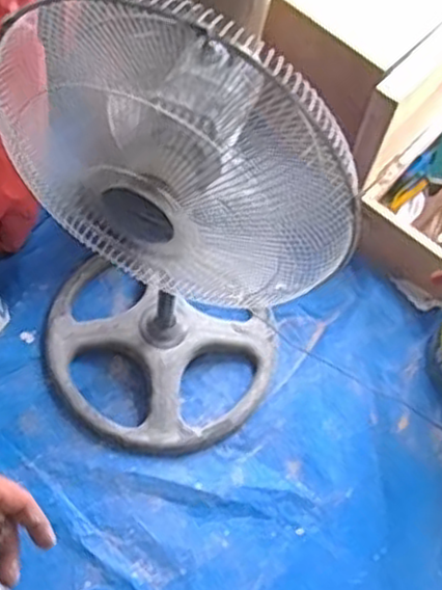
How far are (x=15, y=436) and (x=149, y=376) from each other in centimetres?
30.4

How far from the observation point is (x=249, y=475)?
4.947 ft

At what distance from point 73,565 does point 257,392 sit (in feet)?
1.670

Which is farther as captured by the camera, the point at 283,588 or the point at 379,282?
the point at 379,282

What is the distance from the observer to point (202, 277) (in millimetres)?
956

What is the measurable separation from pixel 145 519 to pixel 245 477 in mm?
216

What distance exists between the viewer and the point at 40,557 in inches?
55.09

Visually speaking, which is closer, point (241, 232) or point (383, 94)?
point (241, 232)

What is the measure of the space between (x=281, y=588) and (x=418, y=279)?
0.727 metres

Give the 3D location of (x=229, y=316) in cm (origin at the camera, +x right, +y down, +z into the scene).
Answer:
(1.5, 4.8, 160.5)

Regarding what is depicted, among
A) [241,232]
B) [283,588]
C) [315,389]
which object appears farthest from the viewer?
[315,389]

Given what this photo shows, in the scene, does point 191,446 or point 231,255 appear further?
point 191,446

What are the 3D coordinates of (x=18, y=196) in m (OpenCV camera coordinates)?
(-0.382, -0.182, 1.404)

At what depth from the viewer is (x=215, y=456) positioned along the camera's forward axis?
1.511 m

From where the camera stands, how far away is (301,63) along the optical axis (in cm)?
160.0

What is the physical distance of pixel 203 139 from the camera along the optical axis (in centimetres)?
91.4

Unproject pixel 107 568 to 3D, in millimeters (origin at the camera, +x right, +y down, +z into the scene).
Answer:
(-217, 523, 1395)

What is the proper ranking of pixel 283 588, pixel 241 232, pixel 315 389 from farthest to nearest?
pixel 315 389 > pixel 283 588 > pixel 241 232

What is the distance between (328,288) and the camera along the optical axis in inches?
67.67

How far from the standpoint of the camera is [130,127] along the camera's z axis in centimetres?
94.3

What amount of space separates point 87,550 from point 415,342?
822 millimetres

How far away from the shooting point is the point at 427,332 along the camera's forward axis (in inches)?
66.45

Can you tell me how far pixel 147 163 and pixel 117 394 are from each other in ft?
2.351
